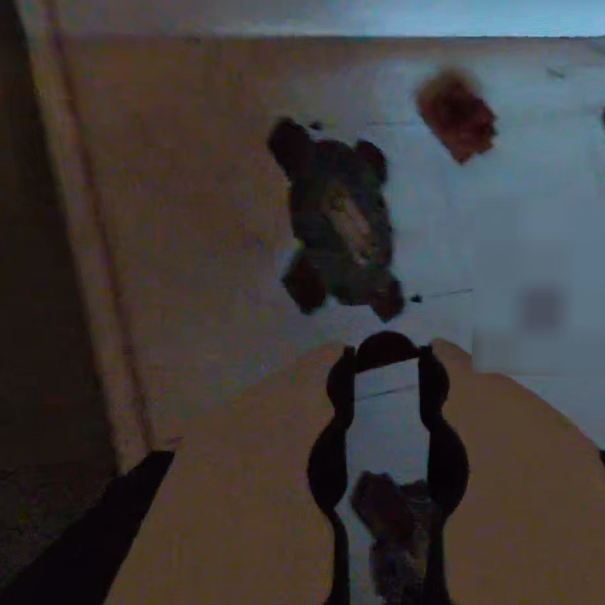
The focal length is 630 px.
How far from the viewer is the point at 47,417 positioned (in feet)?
0.486

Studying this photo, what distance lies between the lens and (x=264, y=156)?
0.579 ft

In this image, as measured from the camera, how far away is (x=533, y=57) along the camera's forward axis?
0.205m

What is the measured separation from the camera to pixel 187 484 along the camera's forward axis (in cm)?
8.8

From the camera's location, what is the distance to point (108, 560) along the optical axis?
0.252 ft

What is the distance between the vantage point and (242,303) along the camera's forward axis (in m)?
0.164

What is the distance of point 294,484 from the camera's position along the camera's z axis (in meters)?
0.086

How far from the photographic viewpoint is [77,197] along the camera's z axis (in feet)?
0.536
